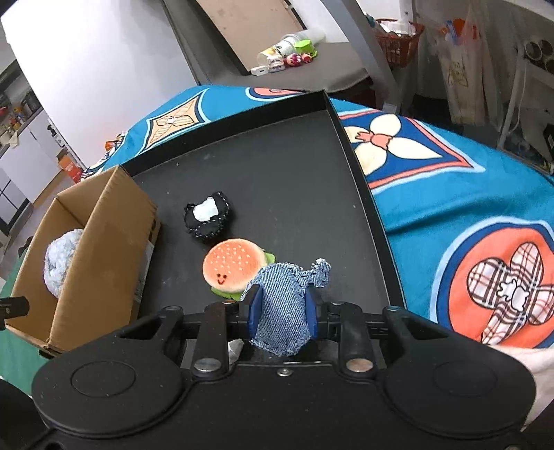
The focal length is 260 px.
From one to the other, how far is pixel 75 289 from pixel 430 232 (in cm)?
29.1

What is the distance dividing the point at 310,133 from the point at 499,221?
235mm

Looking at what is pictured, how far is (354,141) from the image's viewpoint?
0.277 metres

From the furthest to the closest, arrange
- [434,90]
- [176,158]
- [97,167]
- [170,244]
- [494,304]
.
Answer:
[434,90] > [97,167] > [176,158] > [170,244] > [494,304]

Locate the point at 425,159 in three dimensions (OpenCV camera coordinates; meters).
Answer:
(0.149, -0.073, 0.238)

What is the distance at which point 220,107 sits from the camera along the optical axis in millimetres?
435

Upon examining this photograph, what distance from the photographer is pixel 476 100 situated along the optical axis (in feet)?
1.302

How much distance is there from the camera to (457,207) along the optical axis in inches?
7.59

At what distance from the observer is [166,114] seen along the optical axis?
51.6 cm

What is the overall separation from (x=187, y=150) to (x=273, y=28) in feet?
1.954

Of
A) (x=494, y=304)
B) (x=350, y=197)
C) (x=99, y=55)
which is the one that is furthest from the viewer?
(x=99, y=55)

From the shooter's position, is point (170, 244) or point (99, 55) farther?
point (99, 55)

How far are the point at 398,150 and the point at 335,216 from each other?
0.372 feet

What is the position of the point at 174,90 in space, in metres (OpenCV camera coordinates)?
(-0.674, -0.843, 1.316)

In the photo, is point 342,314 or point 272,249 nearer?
point 342,314

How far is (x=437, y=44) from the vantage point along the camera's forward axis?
1.294ft

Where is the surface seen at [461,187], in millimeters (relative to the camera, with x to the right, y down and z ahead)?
(170, -40, 205)

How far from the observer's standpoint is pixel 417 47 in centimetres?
45.1

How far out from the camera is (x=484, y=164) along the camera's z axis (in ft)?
0.697

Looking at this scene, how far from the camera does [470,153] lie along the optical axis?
22.6 centimetres

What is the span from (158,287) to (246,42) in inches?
27.09

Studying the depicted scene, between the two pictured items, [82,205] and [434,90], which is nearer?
[82,205]

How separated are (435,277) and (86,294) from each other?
0.275 meters
